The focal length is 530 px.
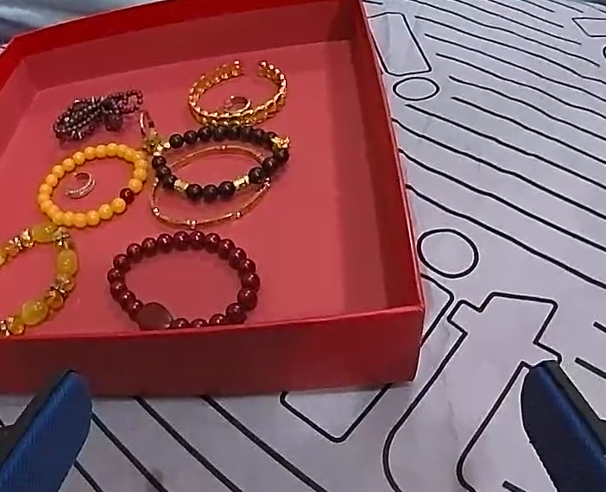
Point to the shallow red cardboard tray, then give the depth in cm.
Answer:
(218, 342), 15.4 cm

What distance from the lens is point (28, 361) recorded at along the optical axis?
16.6cm

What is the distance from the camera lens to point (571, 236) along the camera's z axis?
0.213m

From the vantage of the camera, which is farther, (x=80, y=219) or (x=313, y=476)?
(x=80, y=219)

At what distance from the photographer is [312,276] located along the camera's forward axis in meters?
0.217

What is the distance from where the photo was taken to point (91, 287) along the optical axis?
0.228 metres

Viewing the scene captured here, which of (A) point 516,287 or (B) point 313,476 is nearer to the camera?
(B) point 313,476

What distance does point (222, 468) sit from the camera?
174 millimetres

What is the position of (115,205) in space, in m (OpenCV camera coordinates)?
(-0.093, -0.020, 0.252)

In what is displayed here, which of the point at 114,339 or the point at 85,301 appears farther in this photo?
the point at 85,301

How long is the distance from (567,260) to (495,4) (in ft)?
0.760

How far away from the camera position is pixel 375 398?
0.183 metres

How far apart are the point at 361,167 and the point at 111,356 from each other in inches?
5.80

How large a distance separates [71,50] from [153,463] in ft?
0.915

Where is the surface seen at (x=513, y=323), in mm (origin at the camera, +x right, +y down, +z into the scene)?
(80, 30, 193)

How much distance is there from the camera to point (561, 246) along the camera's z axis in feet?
0.690

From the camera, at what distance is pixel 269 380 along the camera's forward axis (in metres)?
0.178

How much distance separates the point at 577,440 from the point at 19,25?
600mm
